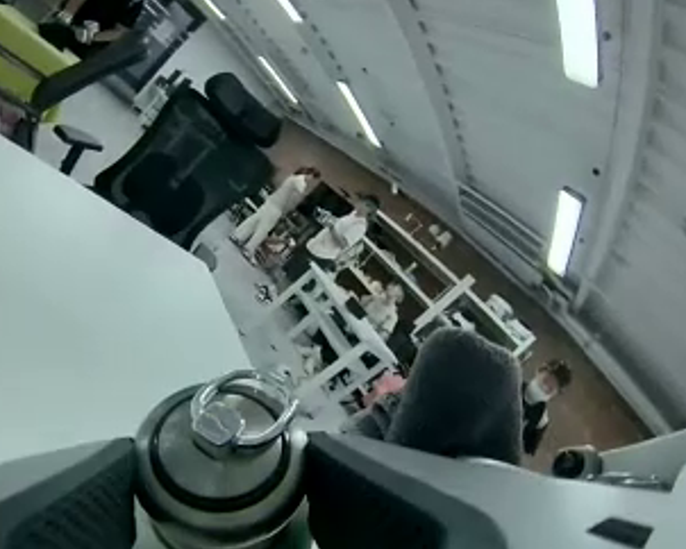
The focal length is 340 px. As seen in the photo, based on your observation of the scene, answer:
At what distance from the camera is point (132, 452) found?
86 millimetres

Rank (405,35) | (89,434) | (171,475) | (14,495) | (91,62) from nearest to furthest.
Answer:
1. (14,495)
2. (171,475)
3. (89,434)
4. (91,62)
5. (405,35)

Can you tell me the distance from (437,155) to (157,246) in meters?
4.860

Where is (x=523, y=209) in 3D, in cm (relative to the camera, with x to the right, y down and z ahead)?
(208.0, -71.1, 400.3)

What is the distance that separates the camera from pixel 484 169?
4049 mm

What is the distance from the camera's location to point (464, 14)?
2.388 m

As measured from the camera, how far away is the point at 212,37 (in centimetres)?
450.3

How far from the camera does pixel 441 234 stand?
15.852 feet

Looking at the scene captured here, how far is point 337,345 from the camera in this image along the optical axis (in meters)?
2.317

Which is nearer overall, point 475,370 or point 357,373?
point 475,370

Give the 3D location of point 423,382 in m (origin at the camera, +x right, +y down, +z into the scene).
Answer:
(0.027, 0.034, 0.114)

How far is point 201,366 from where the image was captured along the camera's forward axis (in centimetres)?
32.9

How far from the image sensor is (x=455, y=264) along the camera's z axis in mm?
4815

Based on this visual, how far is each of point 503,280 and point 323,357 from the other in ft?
8.556

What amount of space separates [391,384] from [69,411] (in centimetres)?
356.9

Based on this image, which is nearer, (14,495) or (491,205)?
(14,495)

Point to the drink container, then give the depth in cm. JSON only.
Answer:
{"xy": [214, 479], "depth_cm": 8.8}

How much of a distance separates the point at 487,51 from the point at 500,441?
3249 mm
